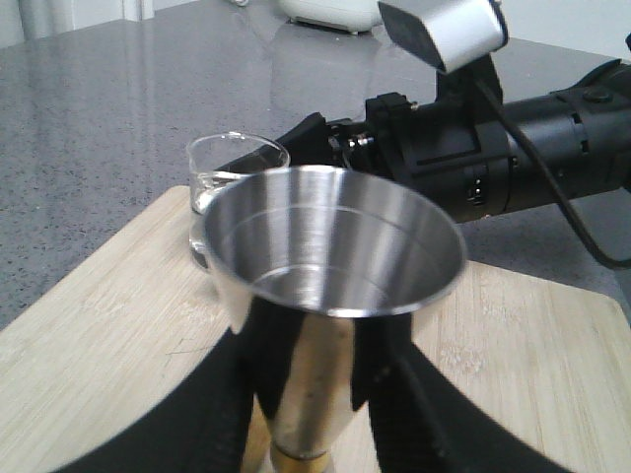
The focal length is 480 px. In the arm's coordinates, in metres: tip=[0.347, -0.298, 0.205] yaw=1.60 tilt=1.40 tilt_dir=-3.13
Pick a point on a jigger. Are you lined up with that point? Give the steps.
Jigger: pixel (329, 258)
Spot straight below the gripper: below the picture
Offset right in the picture ≈ 0.000 m
Offset up in the picture ≈ 0.010 m
Picture right, in the arm's axes = (cos(yaw), sin(yaw)) = (cos(1.60), sin(1.60)) = (-0.029, 1.000)
Picture up, in the arm's axes = (-sin(yaw), cos(yaw)) = (-1.000, -0.029)
Move = offset right * picture right + offset up * picture up = 0.000 * (-0.029, 1.000) + 0.010 * (-1.000, -0.029) = (-0.010, 0.000) m
Goal = tip + move = (0.347, -0.298) + (-0.010, 0.000) = (0.337, -0.298) m
Length of the move = sqrt((-0.010)^2 + 0.000^2) = 0.010 m
Lined up (within 0.02 m)? 0.010 < 0.02, so yes
